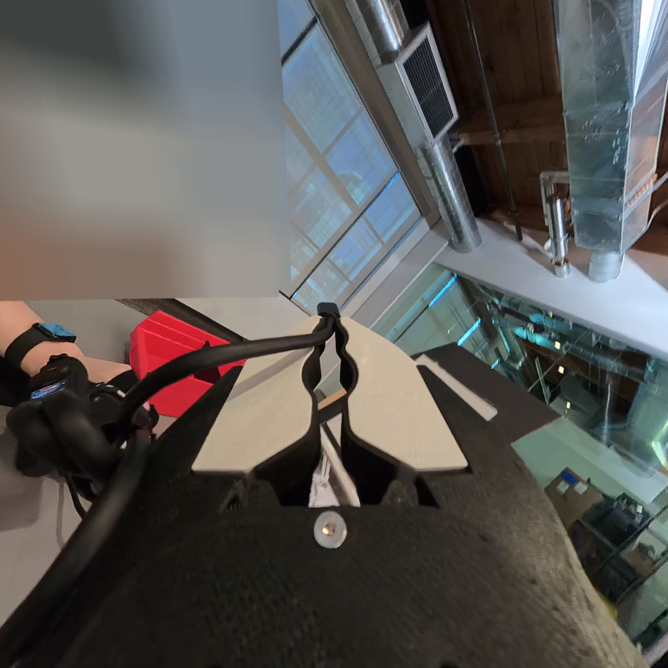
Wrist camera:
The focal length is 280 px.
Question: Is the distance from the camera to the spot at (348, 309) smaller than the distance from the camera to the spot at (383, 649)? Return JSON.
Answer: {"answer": false}

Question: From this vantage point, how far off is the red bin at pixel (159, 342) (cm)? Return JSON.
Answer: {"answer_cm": 63.8}

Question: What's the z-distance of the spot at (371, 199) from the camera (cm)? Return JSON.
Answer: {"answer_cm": 341.8}

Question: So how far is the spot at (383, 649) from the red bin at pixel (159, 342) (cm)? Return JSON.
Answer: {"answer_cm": 72.4}

